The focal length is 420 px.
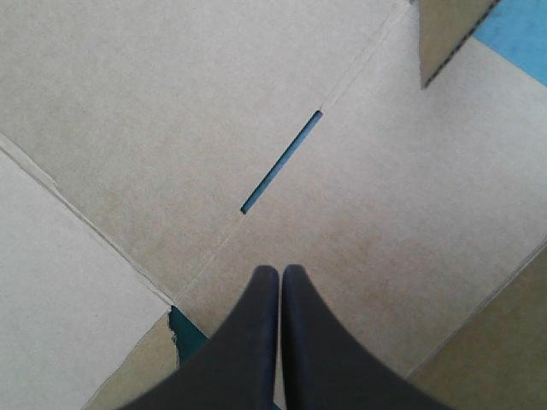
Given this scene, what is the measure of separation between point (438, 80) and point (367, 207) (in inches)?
2.43

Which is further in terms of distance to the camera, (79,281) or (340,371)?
(79,281)

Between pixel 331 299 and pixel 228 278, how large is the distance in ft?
0.165

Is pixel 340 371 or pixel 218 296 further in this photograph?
pixel 218 296

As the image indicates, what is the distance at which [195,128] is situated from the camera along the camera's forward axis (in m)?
0.205

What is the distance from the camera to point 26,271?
8.54 inches

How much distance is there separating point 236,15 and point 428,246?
136 millimetres

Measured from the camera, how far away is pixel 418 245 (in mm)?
186

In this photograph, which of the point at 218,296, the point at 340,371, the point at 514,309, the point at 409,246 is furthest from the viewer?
the point at 218,296

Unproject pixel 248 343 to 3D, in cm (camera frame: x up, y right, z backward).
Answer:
(-3.0, -0.5, -7.9)

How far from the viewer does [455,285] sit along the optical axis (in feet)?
0.602

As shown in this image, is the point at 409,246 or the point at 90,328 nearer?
the point at 409,246

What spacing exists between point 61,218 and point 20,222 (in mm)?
21

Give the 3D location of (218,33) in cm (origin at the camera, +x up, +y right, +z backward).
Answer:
(7.1, -2.5, -19.9)

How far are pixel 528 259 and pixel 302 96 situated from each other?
0.387 feet

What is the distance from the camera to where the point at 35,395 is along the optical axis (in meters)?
0.205

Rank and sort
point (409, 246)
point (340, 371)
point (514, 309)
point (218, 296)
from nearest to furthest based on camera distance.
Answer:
point (340, 371) → point (514, 309) → point (409, 246) → point (218, 296)

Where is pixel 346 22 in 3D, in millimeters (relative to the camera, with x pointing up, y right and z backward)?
(71, 32, -186)

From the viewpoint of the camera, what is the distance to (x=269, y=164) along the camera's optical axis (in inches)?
7.79

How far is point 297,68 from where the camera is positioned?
0.630ft

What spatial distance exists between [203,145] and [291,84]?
0.051 m

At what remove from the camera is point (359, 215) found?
19.0 cm

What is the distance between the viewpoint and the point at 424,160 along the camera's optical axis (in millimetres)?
183
